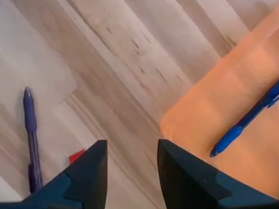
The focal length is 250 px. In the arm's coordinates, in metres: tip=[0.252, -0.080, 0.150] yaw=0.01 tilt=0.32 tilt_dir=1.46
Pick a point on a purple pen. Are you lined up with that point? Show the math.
Purple pen: at (32, 137)
Where the gripper would land: (116, 118)
Offset right in the image ≈ -0.089 m
Offset up in the image ≈ -0.019 m
Image right, in the arm's axes = (cos(yaw), sin(yaw)) = (cos(0.01), sin(0.01)) = (1.000, 0.010)
Image up, in the arm's axes = (-sin(yaw), cos(yaw)) = (-0.010, 1.000)
Move = offset right × image right + offset up × image up = -0.089 × (1.000, 0.010) + (-0.019) × (-0.010, 1.000) = (-0.089, -0.020) m
Target = tip + move = (0.252, -0.080) + (-0.089, -0.020) = (0.163, -0.100) m
Distance to move = √((-0.089)² + (-0.020)²) = 0.091 m
Lined up (within 0.02 m)? 0.091 ≥ 0.02, so no
